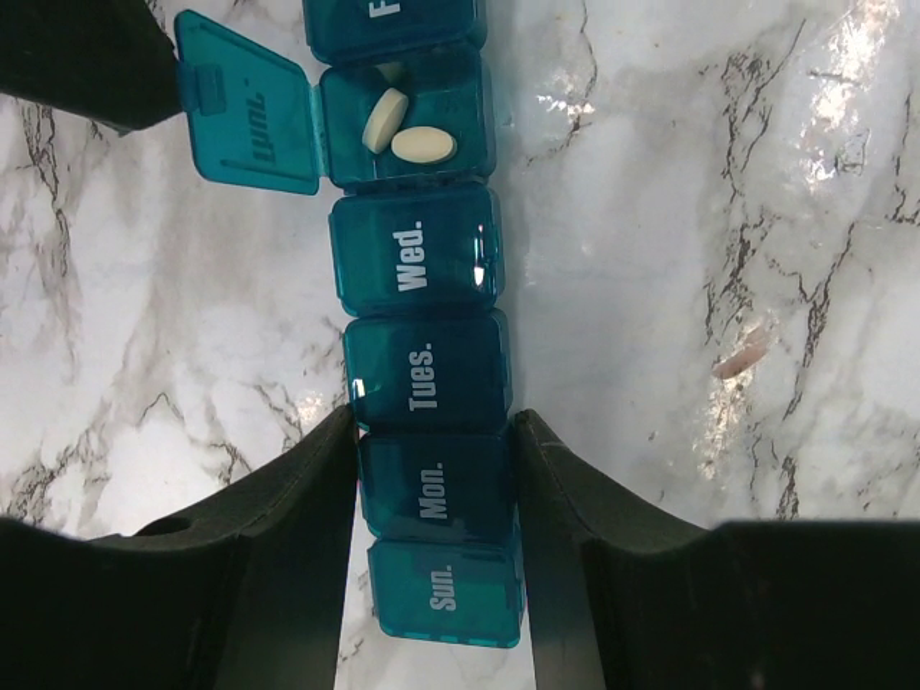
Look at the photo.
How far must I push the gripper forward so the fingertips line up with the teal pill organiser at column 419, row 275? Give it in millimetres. 14 mm
